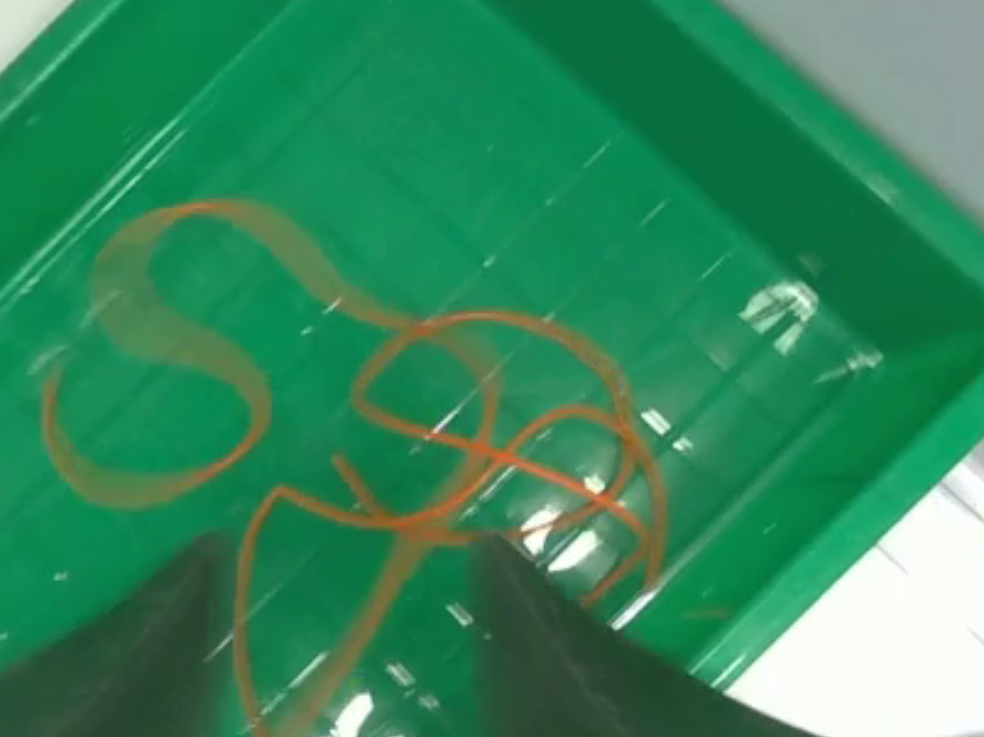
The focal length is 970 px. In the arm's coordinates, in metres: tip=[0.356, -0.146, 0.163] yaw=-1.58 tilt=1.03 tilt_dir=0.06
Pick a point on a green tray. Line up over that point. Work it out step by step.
Green tray: pixel (417, 52)
Spot straight below the gripper: (424, 564)
Gap right in the picture ≈ -0.002 m
Gap up in the picture ≈ 0.186 m
Picture right, in the arm's axes = (cos(yaw), sin(yaw)) = (cos(-1.58), sin(-1.58)) = (-0.009, -1.000)
Picture up, in the arm's axes = (-sin(yaw), cos(yaw)) = (1.000, -0.009)
Move = gap right × picture right + gap up × picture up = -0.002 × (-0.009, -1.000) + 0.186 × (1.000, -0.009) = (0.186, 0.000) m
Goal = tip + move = (0.356, -0.146) + (0.186, 0.000) = (0.542, -0.146) m
Distance to move = √(0.186² + 0.000²) = 0.186 m
Lined up before the move (within 0.02 m)? 0.186 ≥ 0.02, so no
